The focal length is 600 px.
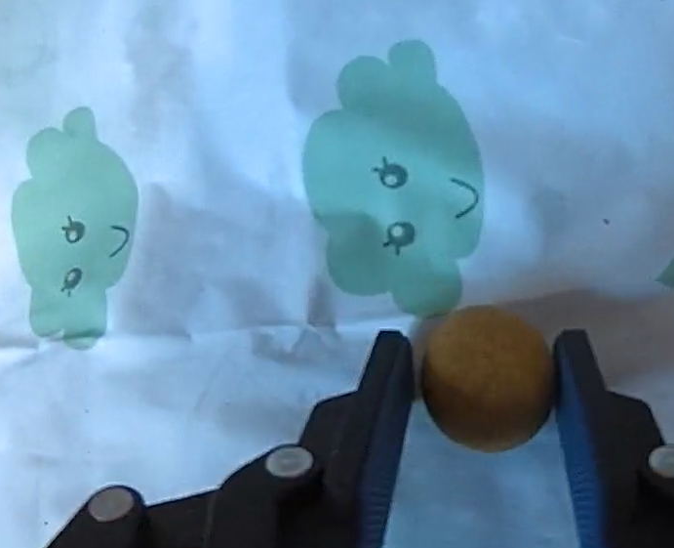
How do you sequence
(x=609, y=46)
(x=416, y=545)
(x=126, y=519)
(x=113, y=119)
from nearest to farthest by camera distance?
1. (x=126, y=519)
2. (x=416, y=545)
3. (x=609, y=46)
4. (x=113, y=119)

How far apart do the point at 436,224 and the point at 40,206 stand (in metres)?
0.113

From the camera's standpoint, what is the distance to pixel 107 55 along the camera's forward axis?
15.2 cm

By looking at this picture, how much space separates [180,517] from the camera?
3.18 inches

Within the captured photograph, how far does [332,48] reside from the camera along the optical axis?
140 mm

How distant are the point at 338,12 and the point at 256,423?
0.098m

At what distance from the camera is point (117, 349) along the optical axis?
5.61 inches

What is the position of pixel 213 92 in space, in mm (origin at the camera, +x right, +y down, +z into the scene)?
(-34, -46, 149)

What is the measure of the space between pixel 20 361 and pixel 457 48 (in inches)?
5.60

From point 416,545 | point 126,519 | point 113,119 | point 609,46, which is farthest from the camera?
point 113,119

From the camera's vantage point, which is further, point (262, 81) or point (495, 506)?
point (262, 81)

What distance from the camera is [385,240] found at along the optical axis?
0.475 feet

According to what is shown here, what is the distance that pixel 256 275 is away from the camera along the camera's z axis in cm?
14.6

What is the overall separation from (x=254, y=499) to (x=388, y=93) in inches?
3.95

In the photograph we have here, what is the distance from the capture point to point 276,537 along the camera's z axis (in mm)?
70

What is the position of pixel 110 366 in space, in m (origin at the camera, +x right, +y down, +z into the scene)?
(-0.057, 0.024, 0.141)

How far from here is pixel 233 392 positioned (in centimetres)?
13.3

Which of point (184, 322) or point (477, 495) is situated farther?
point (184, 322)

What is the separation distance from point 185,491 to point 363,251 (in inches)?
2.78

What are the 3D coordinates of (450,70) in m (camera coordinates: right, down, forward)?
(0.026, -0.049, 0.137)

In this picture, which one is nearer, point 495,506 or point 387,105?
point 495,506

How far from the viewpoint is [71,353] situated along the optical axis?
145 mm

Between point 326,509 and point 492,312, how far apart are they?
0.177 ft
